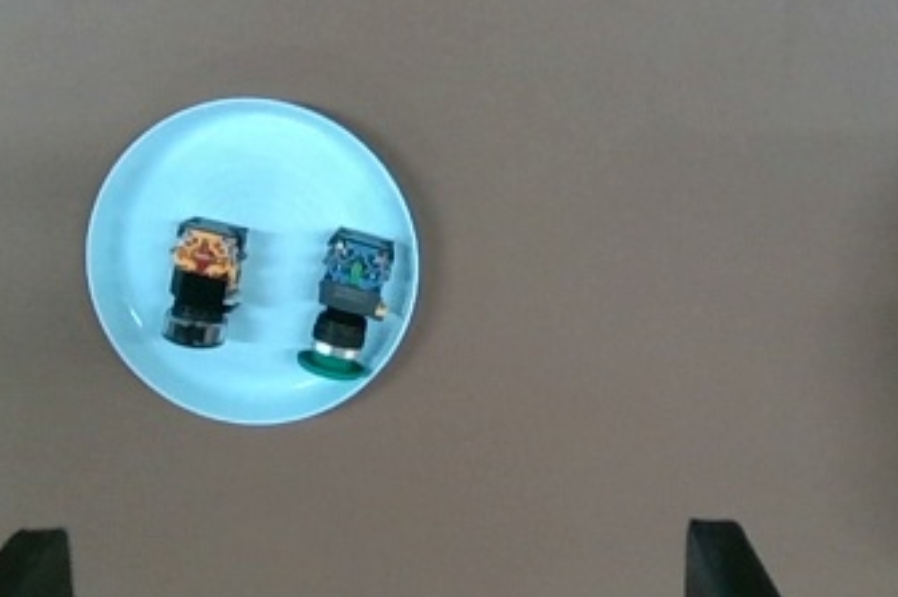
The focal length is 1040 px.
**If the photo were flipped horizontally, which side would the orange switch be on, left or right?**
Right

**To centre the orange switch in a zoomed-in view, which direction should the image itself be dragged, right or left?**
Right

